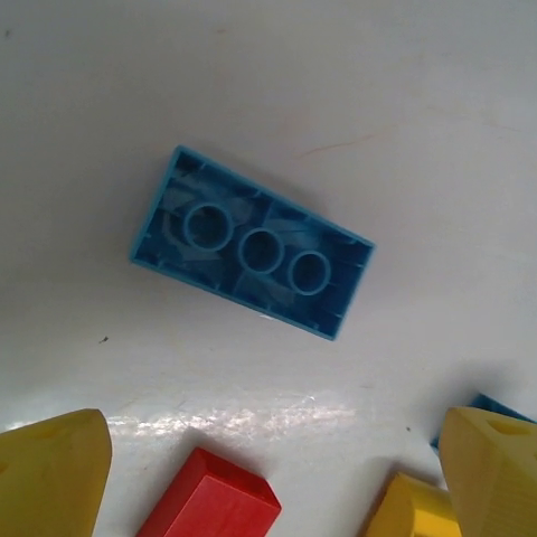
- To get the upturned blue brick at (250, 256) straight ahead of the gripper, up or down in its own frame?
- up
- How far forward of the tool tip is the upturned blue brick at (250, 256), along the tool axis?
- 1.8 inches
